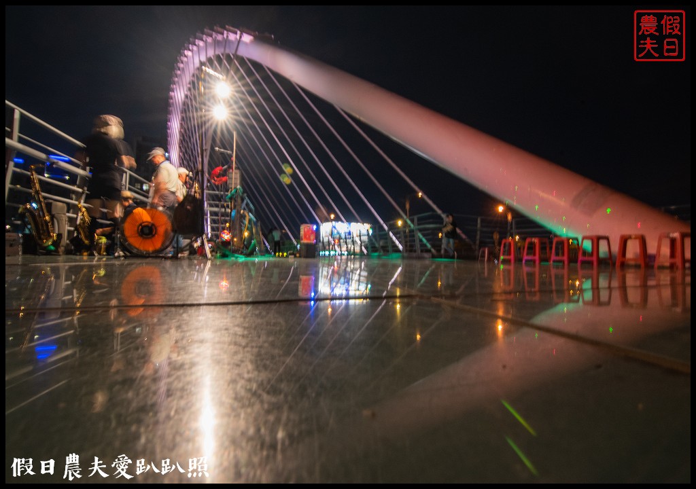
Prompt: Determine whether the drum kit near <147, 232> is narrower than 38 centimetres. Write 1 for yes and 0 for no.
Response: 0

